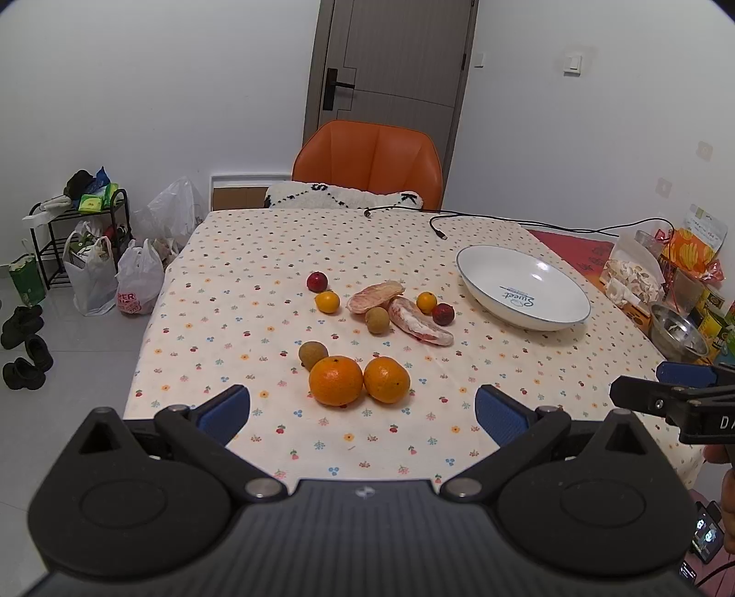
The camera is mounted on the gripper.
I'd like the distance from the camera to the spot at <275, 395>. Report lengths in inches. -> Close to 10.9 in.
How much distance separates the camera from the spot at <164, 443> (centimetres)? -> I'd estimate 7.8 cm.
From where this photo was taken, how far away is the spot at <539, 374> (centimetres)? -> 34.0 cm from the camera.
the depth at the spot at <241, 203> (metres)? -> About 1.674 m.
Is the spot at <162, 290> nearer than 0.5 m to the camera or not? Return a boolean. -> true
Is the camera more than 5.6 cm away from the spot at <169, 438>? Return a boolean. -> true
